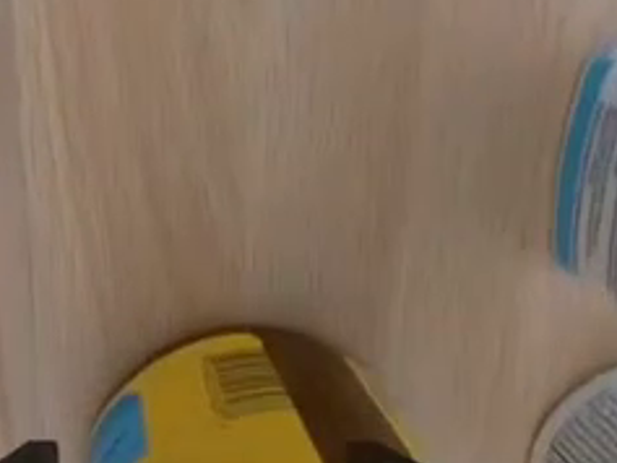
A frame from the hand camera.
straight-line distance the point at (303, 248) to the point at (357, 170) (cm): 1.9
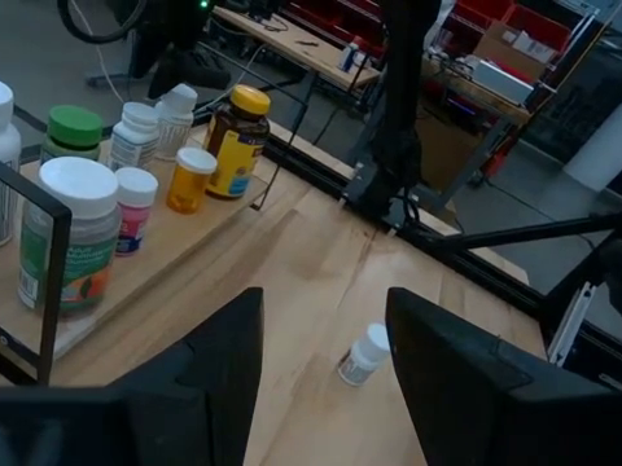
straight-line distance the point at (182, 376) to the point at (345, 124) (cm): 391.4
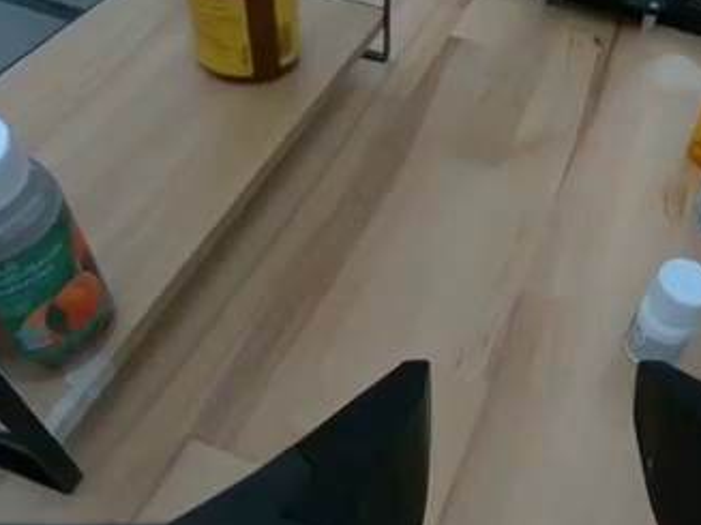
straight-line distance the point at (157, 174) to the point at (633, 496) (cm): 33.4
